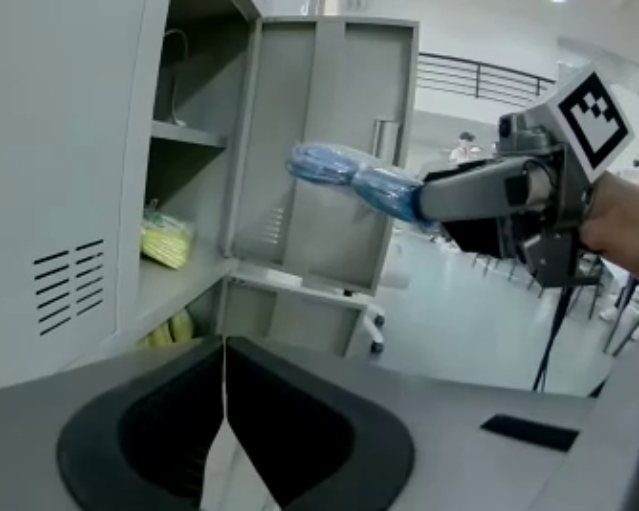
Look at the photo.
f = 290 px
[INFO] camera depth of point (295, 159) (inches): 8.3
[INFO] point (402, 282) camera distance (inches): 56.0
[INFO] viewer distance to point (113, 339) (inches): 9.0
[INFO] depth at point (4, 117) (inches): 3.0
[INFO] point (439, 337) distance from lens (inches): 70.5
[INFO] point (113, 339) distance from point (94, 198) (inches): 5.8
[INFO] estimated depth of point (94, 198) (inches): 6.4
